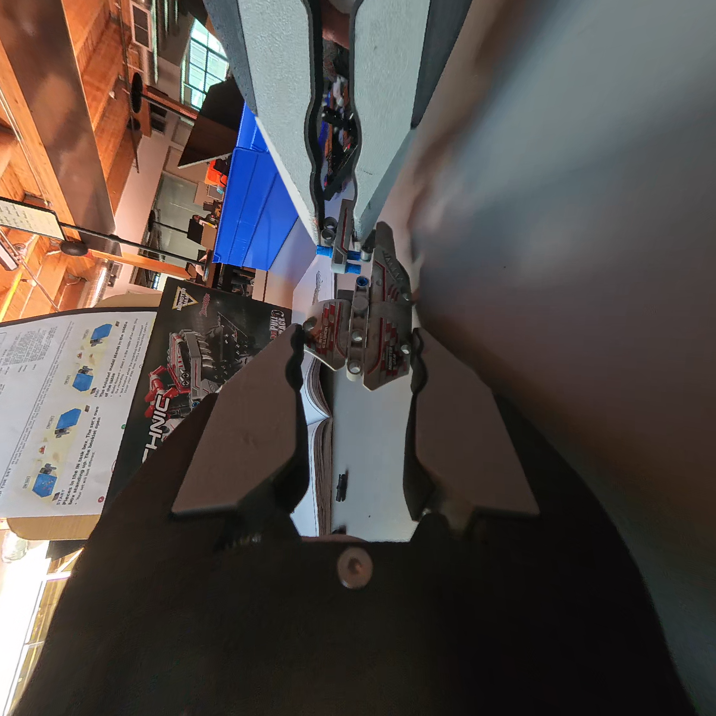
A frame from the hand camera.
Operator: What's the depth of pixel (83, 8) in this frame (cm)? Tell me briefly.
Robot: Somewhere near 442.3 cm.
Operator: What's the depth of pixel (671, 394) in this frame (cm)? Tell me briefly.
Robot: Somewhere near 7.1 cm.
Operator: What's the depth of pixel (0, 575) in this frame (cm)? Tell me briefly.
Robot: Somewhere near 414.8 cm.
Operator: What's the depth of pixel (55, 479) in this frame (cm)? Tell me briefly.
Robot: Somewhere near 36.8 cm.
